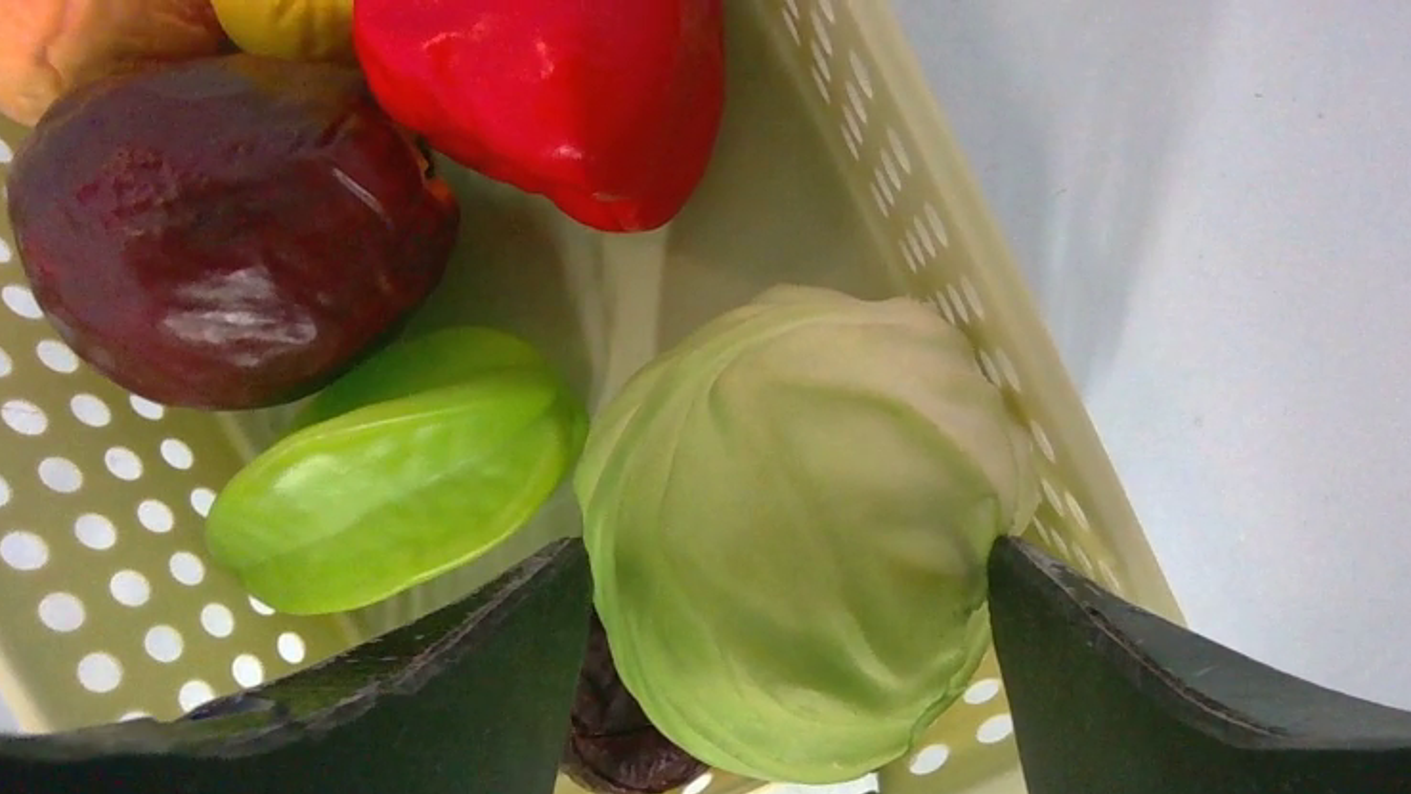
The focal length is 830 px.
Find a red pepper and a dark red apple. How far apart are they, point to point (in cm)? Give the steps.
Red pepper: at (547, 96), depth ≈ 15.5 cm
Dark red apple: at (222, 230), depth ≈ 16.3 cm
Difference across the image ≈ 7.1 cm
Depth difference = 16.3 − 15.5 = 0.8 cm
Straight-line distance = √(difference across the image² + depth difference²) = √(7.1² + 0.8²) = 7.1 cm
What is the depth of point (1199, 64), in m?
0.21
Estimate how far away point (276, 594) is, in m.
0.20
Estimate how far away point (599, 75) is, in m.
0.15
